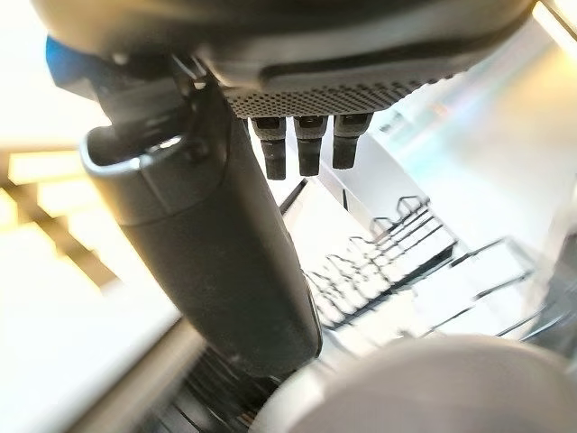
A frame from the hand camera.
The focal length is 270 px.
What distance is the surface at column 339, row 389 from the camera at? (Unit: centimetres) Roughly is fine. 18 cm.
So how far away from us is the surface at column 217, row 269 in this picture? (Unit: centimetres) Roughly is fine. 6 cm.
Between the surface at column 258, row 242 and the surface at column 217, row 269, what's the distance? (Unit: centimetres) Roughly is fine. 1 cm.
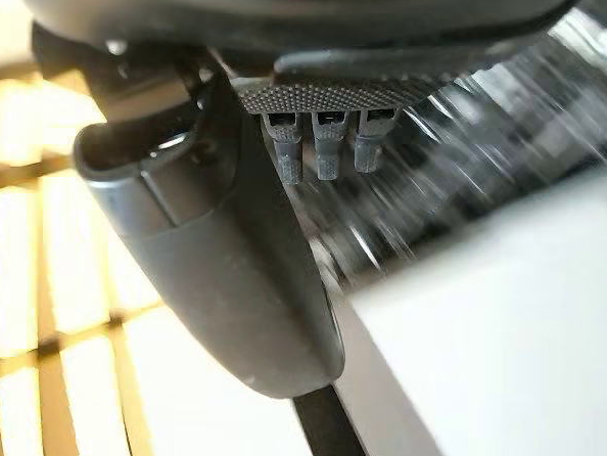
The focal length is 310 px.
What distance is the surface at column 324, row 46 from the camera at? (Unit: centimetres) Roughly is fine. 5 cm.
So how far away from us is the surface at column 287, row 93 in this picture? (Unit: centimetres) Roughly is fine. 7 cm.
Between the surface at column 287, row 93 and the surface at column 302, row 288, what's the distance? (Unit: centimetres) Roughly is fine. 4 cm.
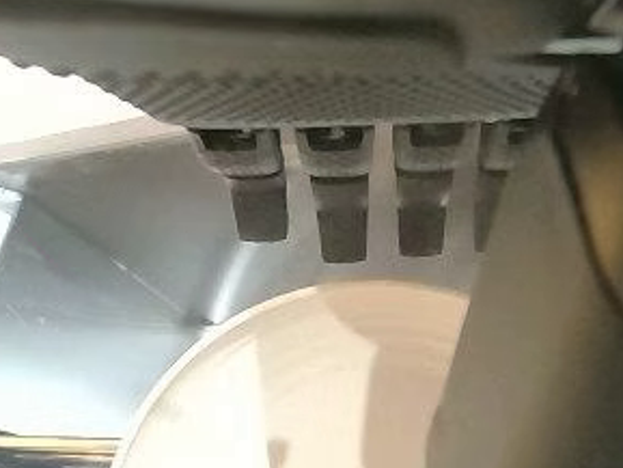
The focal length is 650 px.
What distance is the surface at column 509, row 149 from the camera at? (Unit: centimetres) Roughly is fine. 12 cm.
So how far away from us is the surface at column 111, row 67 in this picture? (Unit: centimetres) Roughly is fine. 7 cm.
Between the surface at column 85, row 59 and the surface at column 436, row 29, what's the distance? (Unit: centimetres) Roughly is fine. 3 cm.
